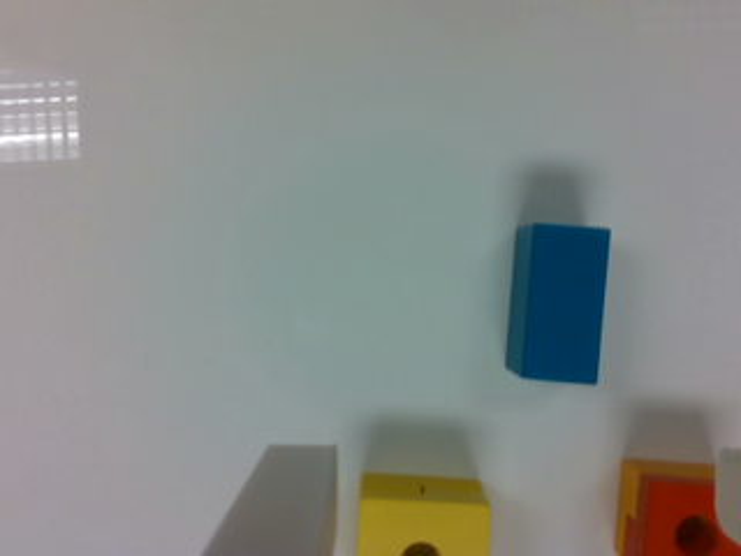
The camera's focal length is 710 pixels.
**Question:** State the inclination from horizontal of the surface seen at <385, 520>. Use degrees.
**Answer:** 3

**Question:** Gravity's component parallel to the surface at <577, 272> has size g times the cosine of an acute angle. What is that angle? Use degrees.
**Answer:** 89

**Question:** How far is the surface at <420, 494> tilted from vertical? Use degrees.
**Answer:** 1

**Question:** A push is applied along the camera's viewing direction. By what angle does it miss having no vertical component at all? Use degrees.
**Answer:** 87

